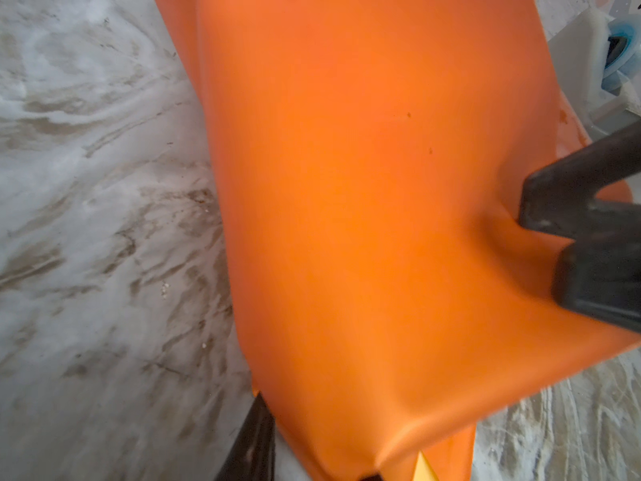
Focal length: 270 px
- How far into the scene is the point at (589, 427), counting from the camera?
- about 164mm
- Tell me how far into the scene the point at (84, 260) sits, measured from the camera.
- about 104mm
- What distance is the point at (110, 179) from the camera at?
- about 118mm
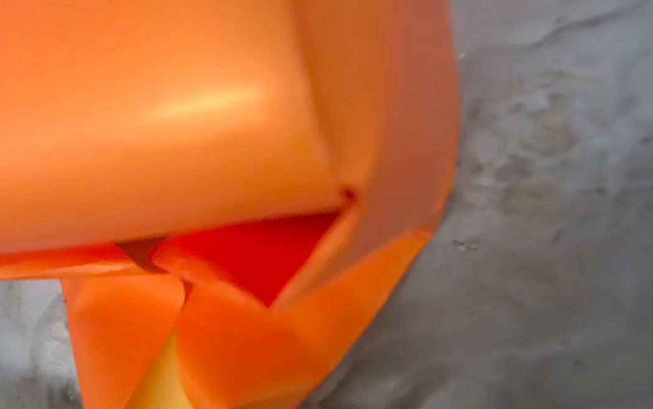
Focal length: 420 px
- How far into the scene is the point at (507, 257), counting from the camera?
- about 100mm
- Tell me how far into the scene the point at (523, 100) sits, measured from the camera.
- about 101mm
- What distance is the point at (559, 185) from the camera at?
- about 99mm
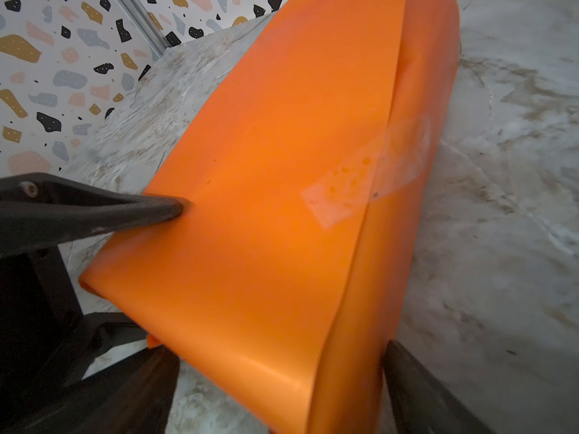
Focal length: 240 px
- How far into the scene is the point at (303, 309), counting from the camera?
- about 65mm
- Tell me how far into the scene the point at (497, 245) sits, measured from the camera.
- about 123mm
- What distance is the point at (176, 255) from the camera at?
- about 92mm
